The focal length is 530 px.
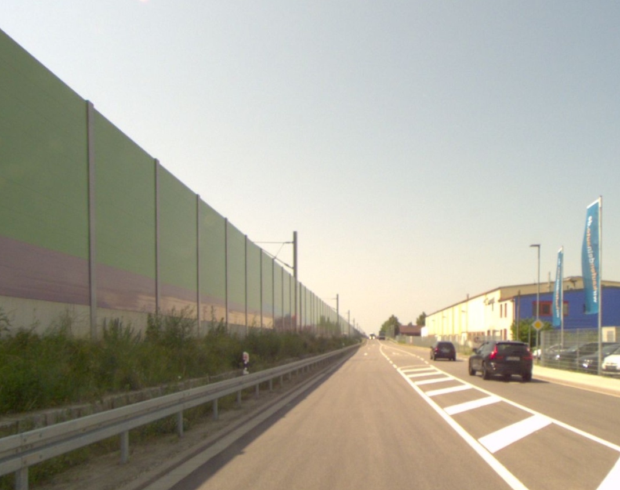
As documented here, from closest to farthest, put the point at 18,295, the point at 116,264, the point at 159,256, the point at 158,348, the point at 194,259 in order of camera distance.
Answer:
the point at 18,295 → the point at 116,264 → the point at 158,348 → the point at 159,256 → the point at 194,259

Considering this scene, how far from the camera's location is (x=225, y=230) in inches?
931

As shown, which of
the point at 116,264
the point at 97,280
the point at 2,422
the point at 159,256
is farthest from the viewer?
the point at 159,256

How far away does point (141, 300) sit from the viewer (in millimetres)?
15108

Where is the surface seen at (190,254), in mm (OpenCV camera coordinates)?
(-4025, 457, 19221)

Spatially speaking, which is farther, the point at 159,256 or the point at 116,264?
the point at 159,256

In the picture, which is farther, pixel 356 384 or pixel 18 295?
pixel 356 384

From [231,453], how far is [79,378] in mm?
3132

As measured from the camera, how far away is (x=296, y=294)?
144 feet

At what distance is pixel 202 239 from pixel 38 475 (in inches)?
627

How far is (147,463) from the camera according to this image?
23.8 ft

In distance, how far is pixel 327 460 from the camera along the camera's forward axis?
23.3ft

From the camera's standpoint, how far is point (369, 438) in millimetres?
8547

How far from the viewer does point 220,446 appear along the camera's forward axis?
8561 mm

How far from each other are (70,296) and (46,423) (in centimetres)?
447

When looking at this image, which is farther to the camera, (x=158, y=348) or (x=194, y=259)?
(x=194, y=259)

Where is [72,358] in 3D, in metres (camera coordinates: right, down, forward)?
(-4.00, 1.98, 9.32)

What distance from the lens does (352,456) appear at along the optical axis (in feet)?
23.7

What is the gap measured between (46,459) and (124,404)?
460 centimetres

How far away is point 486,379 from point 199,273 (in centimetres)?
1255

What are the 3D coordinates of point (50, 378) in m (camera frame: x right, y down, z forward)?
(-4.01, 2.13, 8.53)

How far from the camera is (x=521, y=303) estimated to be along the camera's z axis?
57099mm

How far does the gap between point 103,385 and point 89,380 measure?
396mm
